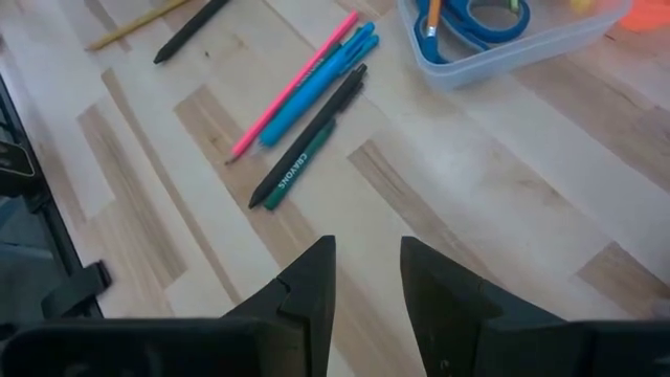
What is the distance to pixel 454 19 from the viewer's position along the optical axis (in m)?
0.258

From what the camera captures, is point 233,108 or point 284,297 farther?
point 233,108

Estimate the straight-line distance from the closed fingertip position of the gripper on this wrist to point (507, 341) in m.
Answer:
0.060

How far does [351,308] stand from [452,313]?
0.555 ft

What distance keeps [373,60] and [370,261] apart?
162 millimetres

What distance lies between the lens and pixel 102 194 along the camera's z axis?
30.6cm

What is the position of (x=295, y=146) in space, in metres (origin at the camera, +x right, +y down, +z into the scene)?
(-0.031, -0.035, 0.266)

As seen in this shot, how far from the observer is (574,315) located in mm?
199

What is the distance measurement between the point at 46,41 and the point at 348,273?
43.5 cm

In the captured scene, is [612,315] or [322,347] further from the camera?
[612,315]

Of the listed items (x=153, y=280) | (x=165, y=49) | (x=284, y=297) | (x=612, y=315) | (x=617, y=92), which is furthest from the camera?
(x=165, y=49)

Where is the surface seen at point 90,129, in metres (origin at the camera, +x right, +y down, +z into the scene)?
(-0.241, -0.060, 0.331)

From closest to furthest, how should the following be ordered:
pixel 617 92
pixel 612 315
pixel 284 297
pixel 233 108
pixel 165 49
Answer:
pixel 284 297 < pixel 612 315 < pixel 617 92 < pixel 233 108 < pixel 165 49

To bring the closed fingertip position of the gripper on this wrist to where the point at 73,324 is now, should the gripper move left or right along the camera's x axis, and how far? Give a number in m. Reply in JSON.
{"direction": "left", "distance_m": 0.037}

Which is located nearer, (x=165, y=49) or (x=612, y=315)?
(x=612, y=315)

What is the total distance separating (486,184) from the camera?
231 millimetres

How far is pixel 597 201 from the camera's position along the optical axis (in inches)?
8.38

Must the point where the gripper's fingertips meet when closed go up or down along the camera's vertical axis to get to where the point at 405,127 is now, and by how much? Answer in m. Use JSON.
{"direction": "up", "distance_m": 0.066}

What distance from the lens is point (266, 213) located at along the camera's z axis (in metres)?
0.263

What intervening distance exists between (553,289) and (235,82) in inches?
11.44

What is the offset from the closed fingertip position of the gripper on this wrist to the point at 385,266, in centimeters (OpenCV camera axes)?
(2.3, 3.3, 12.2)

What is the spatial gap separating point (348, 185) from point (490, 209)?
99 millimetres

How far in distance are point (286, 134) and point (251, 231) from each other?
83 mm

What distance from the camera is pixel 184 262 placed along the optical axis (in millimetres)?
267

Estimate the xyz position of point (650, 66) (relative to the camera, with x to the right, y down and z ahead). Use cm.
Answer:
(21.3, -8.4, 22.8)

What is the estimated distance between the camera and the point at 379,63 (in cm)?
27.7

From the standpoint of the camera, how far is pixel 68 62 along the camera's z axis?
36.7 cm
